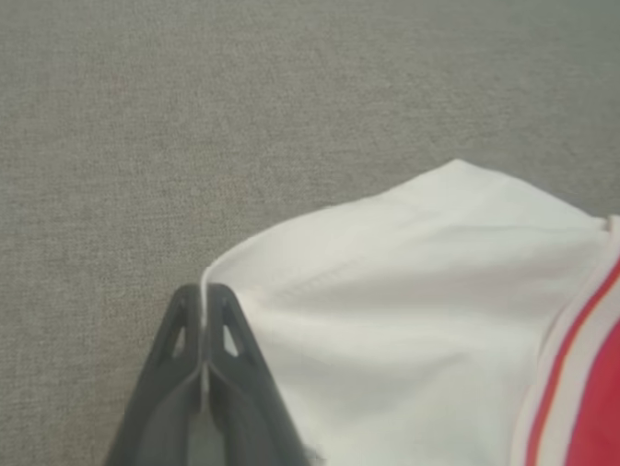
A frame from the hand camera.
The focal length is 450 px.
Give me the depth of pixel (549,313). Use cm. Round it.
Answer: 16 centimetres.
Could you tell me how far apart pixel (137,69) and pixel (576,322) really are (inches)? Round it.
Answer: 7 inches.
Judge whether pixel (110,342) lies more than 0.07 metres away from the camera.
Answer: Yes.
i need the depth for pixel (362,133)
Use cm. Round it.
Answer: 20 centimetres.
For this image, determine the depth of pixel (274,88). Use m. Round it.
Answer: 0.20 metres.
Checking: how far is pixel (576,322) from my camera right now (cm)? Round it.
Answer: 16 centimetres.
